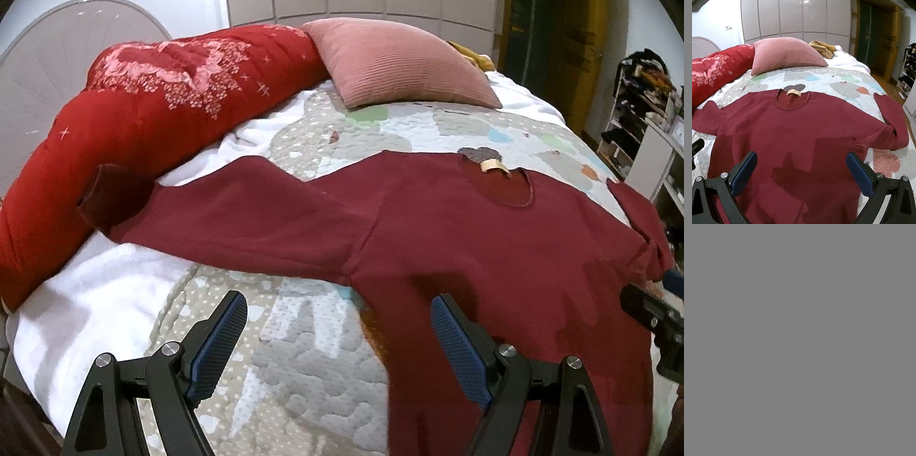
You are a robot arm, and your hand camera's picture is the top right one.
(1) Looking at this photo, what's the depth of the patterned quilt at [833, 79]?
(A) 28.6 cm
(B) 43.8 cm
Solution: (B) 43.8 cm
(2) Work out how far the pink pillow at [785, 55] is from the camera's viewpoint.
(A) 476.9 cm
(B) 47.7 cm
(C) 221.3 cm
(D) 102.7 cm
Solution: (B) 47.7 cm
(3) is the tan label at [794, 92] further away than 70 cm from cam
(A) Yes
(B) No
Solution: (B) No
(4) How much more distant from the viewpoint is the yellow-brown garment at [823, 46] than the point at [757, 174]?
(A) 61.8 cm
(B) 196.6 cm
(C) 133.7 cm
(D) 90.9 cm
Solution: (A) 61.8 cm
(5) Need depth of the dark red long-sleeved sweater at [792, 130] from the camera.
(A) 23.0 cm
(B) 13.4 cm
(C) 7.8 cm
(D) 39.7 cm
Solution: (A) 23.0 cm
(6) Could you estimate how far the point at [798, 45] is from the camera?
(A) 24.1 cm
(B) 50.5 cm
Solution: (B) 50.5 cm
(7) Taking 6 cm as the threshold, is the point at [763, 182] beyond it from the camera?
(A) Yes
(B) No
Solution: (A) Yes
